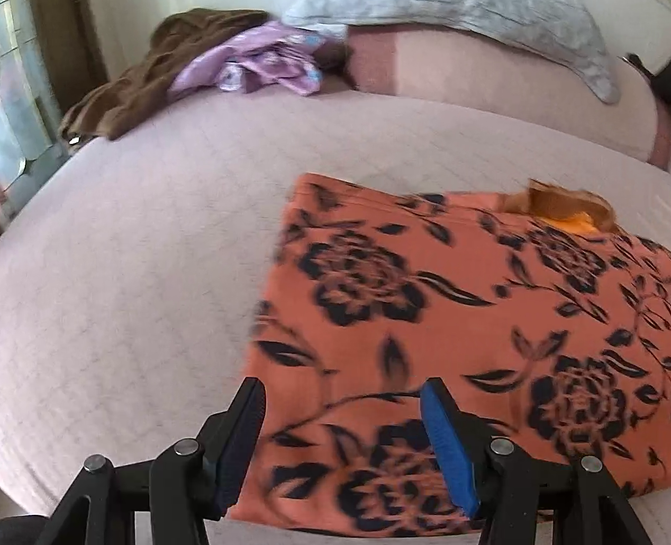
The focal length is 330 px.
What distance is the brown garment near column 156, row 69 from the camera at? 49 cm
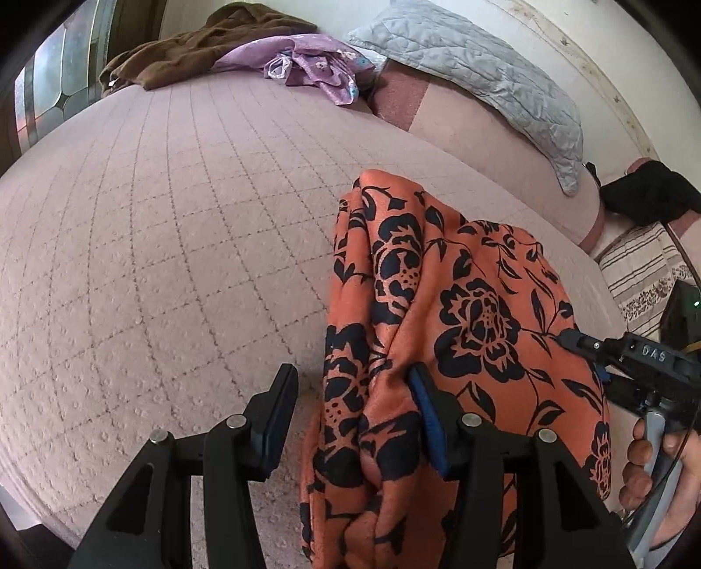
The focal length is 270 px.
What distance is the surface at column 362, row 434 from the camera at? 10 cm
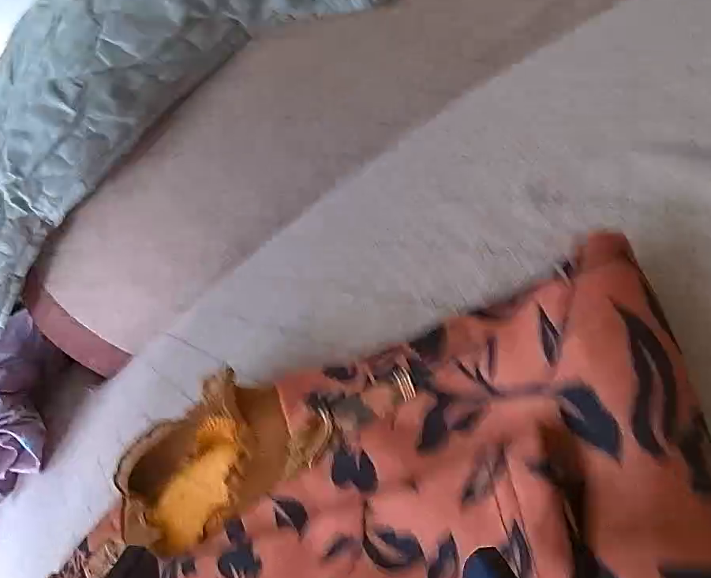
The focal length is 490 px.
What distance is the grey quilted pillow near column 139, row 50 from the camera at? 30 cm
